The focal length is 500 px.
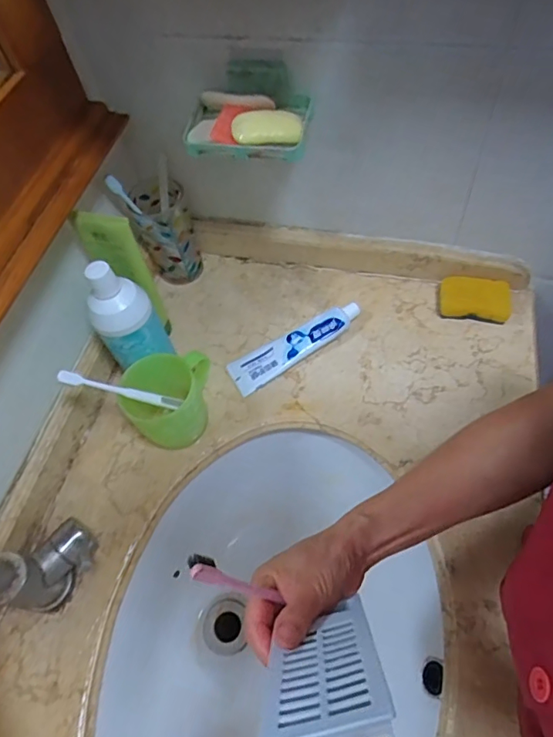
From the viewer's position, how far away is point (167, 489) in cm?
60.4

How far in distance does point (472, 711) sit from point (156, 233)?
2.071 ft

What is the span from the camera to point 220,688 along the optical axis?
25.10 inches

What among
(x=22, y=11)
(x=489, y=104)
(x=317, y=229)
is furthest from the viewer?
(x=317, y=229)

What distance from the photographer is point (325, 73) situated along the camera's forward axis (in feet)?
1.69

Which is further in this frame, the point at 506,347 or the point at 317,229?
the point at 317,229

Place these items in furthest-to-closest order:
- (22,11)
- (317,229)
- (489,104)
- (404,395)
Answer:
1. (317,229)
2. (404,395)
3. (489,104)
4. (22,11)

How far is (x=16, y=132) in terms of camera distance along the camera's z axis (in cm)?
45.2

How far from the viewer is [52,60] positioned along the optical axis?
1.557 ft

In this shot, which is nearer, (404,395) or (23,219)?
(23,219)

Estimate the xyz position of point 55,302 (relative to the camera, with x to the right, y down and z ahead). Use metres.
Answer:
(-0.254, -0.077, 0.581)

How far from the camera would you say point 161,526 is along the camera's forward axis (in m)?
0.67

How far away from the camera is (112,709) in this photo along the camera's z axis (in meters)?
0.57

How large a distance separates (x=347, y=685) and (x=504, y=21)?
1.659ft

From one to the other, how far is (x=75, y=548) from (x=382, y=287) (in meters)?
0.51

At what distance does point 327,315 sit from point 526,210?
0.28 meters

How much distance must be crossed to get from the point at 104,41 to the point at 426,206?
0.42 metres

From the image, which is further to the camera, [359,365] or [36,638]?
[359,365]

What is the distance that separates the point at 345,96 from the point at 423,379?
0.35m

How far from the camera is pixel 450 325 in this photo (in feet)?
2.24

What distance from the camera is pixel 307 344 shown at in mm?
668

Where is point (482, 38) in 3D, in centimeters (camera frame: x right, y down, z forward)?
(18.9, -30.2, 43.5)

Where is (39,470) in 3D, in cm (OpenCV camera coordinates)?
(-26.5, 11.4, 57.5)
